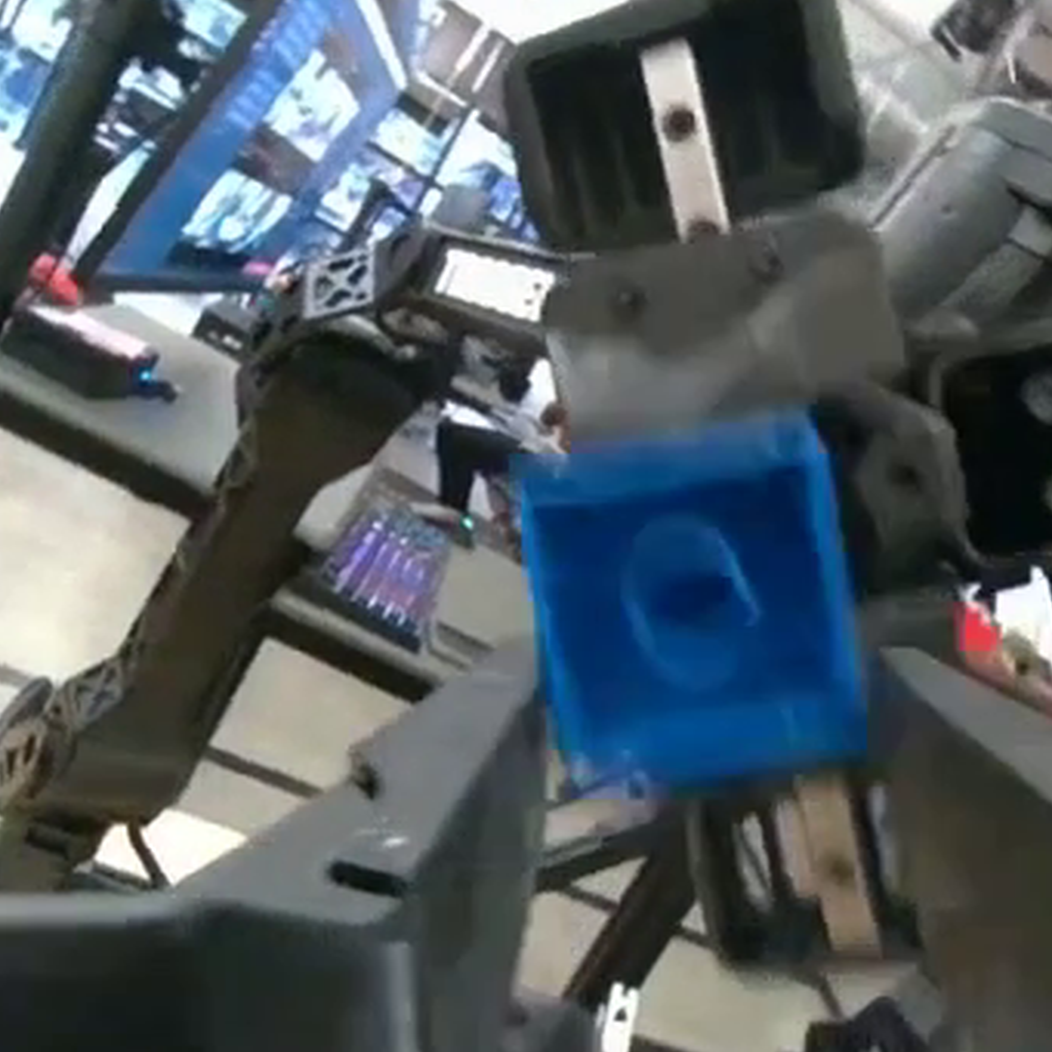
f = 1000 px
Quick check: width of the small square blue block at (x=686, y=563)?
1: 0.032m
2: 0.065m
1
How far from the camera would you say the small square blue block at (x=686, y=563) is?
1: 0.196m
2: 0.104m
3: 0.371m
2
